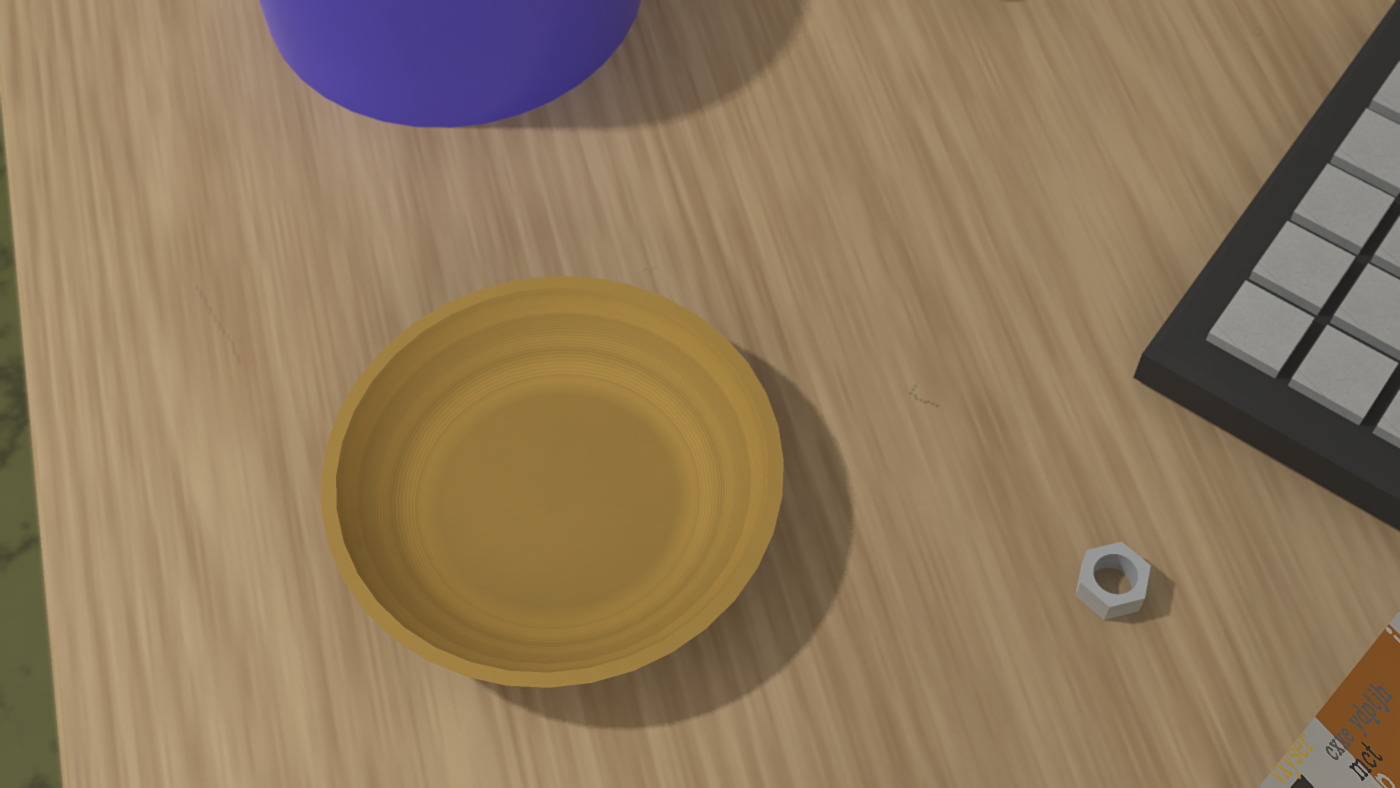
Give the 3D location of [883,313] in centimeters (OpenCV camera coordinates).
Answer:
(4.1, -1.8, 40.1)

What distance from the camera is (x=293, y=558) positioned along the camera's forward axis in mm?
374

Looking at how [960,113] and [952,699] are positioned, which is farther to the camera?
[960,113]

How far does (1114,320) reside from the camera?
0.399m

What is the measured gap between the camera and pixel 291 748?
0.353 metres

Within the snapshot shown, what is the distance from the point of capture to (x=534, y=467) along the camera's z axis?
379 mm

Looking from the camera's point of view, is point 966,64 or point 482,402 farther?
point 966,64

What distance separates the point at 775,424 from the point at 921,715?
0.065 m

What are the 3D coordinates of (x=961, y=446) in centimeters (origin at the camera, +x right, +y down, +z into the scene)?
(5.6, 1.1, 38.4)

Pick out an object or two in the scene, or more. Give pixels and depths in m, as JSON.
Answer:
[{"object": "nut", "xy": [1121, 563], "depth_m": 0.366}]

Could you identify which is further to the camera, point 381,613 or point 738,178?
point 738,178

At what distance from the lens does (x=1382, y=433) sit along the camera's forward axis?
0.366m

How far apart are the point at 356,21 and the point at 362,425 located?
9.3 centimetres

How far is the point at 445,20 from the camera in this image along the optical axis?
398 millimetres

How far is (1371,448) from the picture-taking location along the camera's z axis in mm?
366

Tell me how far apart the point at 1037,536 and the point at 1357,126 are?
122 millimetres

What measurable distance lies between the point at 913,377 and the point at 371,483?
118 millimetres

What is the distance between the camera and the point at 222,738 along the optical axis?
0.355 m
